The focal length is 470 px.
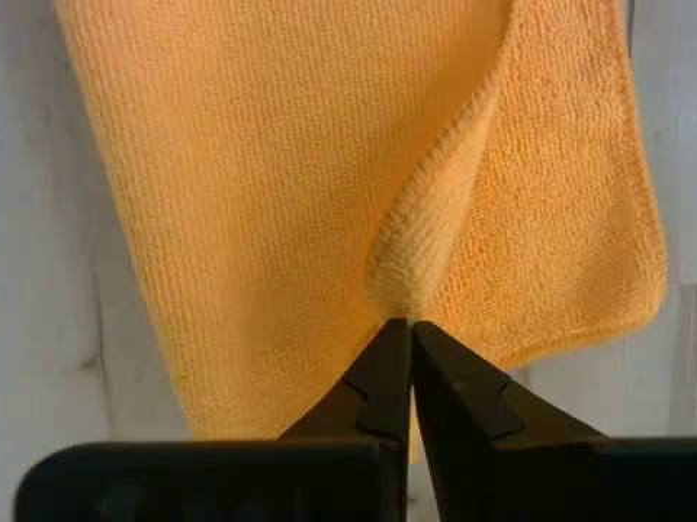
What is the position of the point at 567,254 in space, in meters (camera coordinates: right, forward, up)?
(0.073, 0.153, 0.002)

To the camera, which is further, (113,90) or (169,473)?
(113,90)

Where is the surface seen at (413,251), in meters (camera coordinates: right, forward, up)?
(0.018, 0.130, 0.003)

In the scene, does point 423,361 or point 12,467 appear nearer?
point 423,361

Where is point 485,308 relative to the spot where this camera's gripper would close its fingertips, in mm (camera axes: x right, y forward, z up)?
(27, 43, 3)

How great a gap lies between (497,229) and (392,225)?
0.131 ft

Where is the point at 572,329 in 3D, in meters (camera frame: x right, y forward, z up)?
(0.077, 0.157, -0.024)

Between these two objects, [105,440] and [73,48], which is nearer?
[73,48]

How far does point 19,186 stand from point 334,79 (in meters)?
0.10

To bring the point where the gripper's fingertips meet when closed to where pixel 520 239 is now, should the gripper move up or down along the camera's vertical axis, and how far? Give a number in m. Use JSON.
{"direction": "up", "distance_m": 0.025}

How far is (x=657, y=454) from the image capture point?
0.03 meters

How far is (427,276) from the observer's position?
134mm

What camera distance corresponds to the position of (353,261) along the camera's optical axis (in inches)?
5.67

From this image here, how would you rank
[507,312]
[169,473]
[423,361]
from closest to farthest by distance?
[169,473] → [423,361] → [507,312]

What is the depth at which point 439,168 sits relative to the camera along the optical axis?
134 mm

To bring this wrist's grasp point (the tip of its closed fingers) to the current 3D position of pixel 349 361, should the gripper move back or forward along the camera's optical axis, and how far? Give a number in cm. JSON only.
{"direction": "forward", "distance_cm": 3.8}

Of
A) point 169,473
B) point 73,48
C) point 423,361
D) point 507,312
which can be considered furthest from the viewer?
point 507,312

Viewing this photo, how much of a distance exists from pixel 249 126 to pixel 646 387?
0.557ft

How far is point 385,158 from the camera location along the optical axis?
0.14 m

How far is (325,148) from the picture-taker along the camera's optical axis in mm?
140

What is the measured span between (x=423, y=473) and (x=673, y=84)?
163 mm

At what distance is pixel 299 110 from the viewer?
13.8 centimetres

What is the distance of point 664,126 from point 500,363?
9.9 cm

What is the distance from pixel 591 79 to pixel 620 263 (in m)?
0.06

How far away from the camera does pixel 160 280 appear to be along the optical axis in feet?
0.44

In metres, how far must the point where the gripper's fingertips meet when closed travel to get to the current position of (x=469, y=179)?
0.06

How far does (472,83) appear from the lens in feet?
0.46
